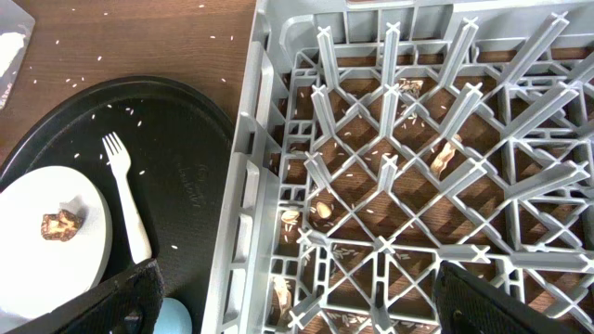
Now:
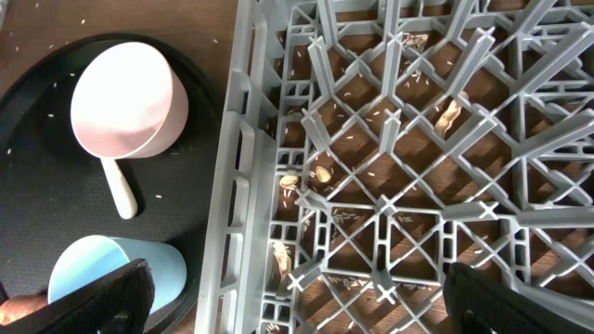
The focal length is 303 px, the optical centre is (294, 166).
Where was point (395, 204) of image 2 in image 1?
[393, 242]
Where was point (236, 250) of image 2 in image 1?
[238, 287]
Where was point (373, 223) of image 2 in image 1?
[372, 260]
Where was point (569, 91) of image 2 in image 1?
[554, 138]
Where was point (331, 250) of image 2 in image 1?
[331, 286]
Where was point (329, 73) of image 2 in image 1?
[331, 116]
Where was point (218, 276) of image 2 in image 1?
[221, 312]
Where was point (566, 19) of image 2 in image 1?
[549, 72]
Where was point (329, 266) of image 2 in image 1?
[329, 302]
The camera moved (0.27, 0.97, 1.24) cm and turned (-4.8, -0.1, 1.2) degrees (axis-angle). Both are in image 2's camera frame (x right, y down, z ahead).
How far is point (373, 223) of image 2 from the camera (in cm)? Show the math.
Same point in image 1: (372, 260)
Lens distortion: small
With the camera's turn undone = (372, 260) rotated by (4.8, 0.1, -1.2) degrees = (373, 231)
Parallax in y = 231 − 223 = 8 px, too small to triangulate
Depth ≈ 25.5 cm
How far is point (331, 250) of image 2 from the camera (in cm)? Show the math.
Same point in image 1: (331, 286)
Lens distortion: small
With the camera's turn undone = (331, 286) rotated by (4.8, 0.1, -1.2) degrees = (333, 257)
Parallax in y = 257 − 250 = 7 px, too small to triangulate
Depth ≈ 25.4 cm
